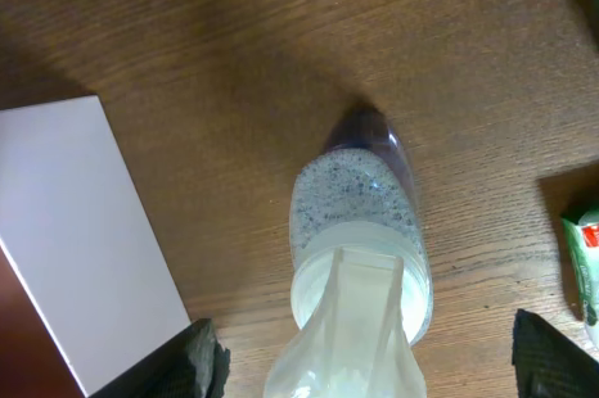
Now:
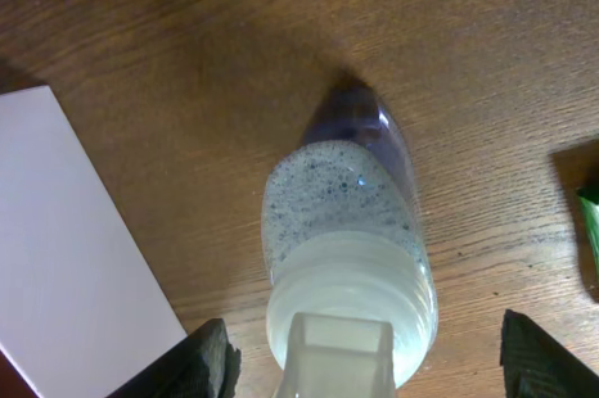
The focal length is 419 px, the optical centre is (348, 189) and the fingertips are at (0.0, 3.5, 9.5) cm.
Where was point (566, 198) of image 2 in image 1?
[551, 220]
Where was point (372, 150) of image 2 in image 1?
[384, 159]
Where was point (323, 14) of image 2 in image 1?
[343, 48]
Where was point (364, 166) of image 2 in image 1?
[378, 170]
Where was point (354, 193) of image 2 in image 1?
[368, 191]
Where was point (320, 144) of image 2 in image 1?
[343, 150]
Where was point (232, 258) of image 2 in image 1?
[245, 261]
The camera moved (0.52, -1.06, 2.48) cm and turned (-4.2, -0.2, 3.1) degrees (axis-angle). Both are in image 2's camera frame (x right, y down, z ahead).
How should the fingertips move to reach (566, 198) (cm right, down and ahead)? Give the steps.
Match in image 1: (551, 220)
Lens distortion: small
Without the rotation = (551, 220) rotated by (4.2, 0.2, -3.1) degrees = (553, 178)
Disparity in y = 178 − 198 = -20 px
Pixels from centre = 178 − 189 = -11 px
Depth = (focal length × move down − pixels from centre × move ahead) ÷ disparity = (419 × (-1.06) − (-11) × 2.48) ÷ (-20) = (-444.14 − (-27.28)) ÷ (-20) = -416.86 ÷ (-20) = 20.8 cm
Right of the camera = (x − centre x) × depth ÷ focal length = (566 − 348) × 20.8 ÷ 419 = 10.8 cm
Down from the camera = (y − centre y) × depth ÷ focal length = (198 − 189) × 20.8 ÷ 419 = 0.4 cm
Offset = (right, down, depth) − fingertips = (10.8, 0.4, 20.8) − (0.0, 3.5, 9.5) = (10.8, -3.1, 11.3) cm
Between the fingers? no
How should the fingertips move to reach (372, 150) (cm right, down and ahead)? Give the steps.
Match in image 1: (384, 159)
Lens distortion: small
Without the rotation = (384, 159) rotated by (4.2, 0.2, -3.1) degrees = (383, 126)
Disparity in y = 126 − 150 = -24 px
Pixels from centre = 126 − 189 = -63 px
Depth = (focal length × move down − pixels from centre × move ahead) ÷ disparity = (419 × (-1.06) − (-63) × 2.48) ÷ (-24) = (-444.14 − (-156.24)) ÷ (-24) = -287.9 ÷ (-24) = 12.0 cm
Right of the camera = (x − centre x) × depth ÷ focal length = (372 − 348) × 12.0 ÷ 419 = 0.7 cm
Down from the camera = (y − centre y) × depth ÷ focal length = (150 − 189) × 12.0 ÷ 419 = -1.1 cm
Offset = (right, down, depth) − fingertips = (0.7, -1.1, 12.0) − (0.0, 3.5, 9.5) = (0.7, -4.6, 2.5) cm
Between the fingers? no
